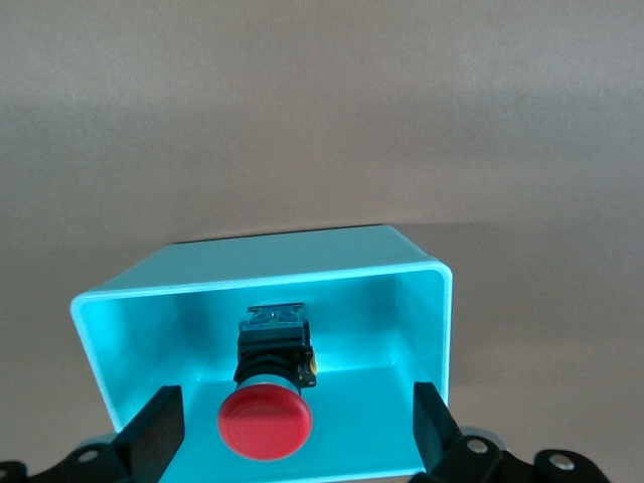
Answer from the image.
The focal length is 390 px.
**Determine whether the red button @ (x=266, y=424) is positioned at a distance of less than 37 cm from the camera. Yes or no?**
Yes

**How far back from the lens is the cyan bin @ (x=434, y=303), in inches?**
About 6.4 in

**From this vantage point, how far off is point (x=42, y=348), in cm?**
About 23.4 cm

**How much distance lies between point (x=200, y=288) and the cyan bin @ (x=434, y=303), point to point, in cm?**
About 9.4 cm

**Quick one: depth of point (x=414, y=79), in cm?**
About 18.9 cm

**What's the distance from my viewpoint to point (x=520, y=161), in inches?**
About 8.0 in

